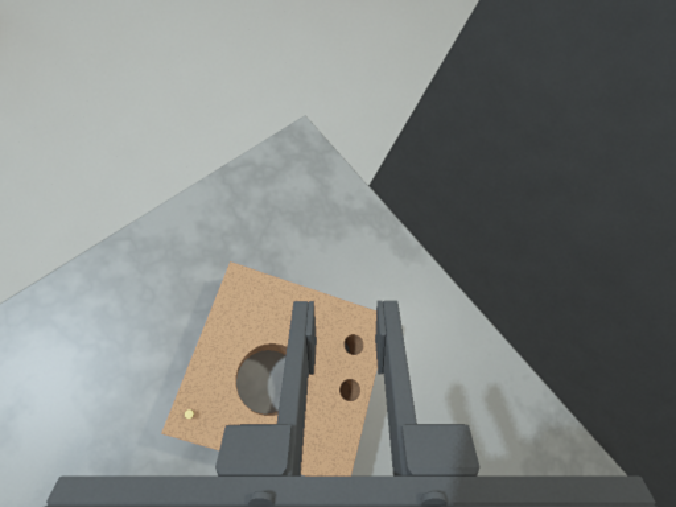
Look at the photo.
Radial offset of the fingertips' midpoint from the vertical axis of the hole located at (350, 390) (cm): 5.4
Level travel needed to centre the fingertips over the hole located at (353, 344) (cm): 5.7
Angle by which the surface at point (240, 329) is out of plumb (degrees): 90
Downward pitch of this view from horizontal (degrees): 68
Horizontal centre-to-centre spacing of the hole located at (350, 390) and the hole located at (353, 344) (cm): 3.5
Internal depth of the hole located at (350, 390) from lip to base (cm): 3.2
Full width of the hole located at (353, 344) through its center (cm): 1.7
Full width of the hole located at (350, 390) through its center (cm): 1.7
